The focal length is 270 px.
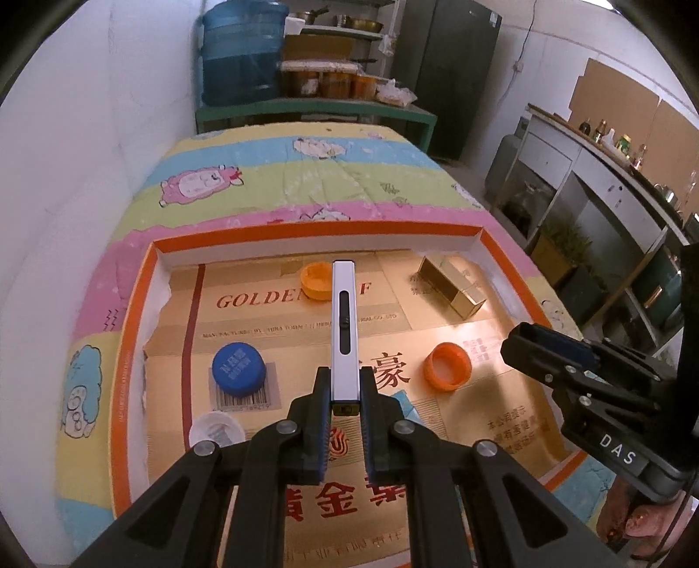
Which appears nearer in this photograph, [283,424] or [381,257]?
[283,424]

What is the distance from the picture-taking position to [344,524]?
10.5cm

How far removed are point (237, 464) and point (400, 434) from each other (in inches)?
1.84

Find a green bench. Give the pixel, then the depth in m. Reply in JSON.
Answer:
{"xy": [315, 109], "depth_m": 0.661}

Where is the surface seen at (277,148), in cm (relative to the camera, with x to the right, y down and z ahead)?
(-11.1, -25.3, 36.9)

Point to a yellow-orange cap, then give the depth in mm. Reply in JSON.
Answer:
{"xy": [317, 280], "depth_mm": 191}

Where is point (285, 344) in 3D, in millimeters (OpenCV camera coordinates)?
(-37, 24, 161)

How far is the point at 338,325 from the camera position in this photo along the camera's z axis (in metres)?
0.12

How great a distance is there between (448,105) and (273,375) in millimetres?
2138

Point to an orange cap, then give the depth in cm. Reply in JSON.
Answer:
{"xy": [448, 365], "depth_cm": 16.3}

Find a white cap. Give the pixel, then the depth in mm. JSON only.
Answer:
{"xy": [216, 431], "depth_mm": 116}

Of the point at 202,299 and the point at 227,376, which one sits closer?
the point at 227,376

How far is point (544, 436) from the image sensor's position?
5.59 inches

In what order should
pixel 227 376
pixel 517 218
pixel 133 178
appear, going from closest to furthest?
pixel 227 376 → pixel 133 178 → pixel 517 218

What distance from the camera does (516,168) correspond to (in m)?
1.05

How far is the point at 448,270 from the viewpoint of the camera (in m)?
0.20

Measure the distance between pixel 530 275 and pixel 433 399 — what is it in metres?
0.21

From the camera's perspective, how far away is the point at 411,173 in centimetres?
36.5

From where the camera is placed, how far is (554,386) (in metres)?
0.10

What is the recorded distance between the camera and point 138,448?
3.95 inches

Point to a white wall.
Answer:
[66,175]

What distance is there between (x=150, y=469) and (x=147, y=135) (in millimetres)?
476

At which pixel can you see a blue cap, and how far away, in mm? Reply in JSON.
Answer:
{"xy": [238, 365], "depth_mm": 132}
